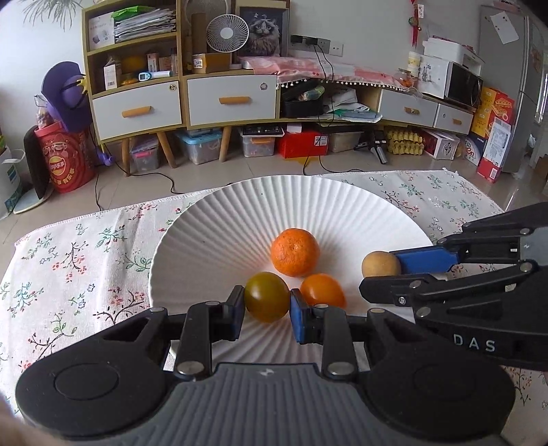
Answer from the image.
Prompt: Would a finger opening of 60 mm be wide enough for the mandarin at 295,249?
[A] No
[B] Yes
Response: B

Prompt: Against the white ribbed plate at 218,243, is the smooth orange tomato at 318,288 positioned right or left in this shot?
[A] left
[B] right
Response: B

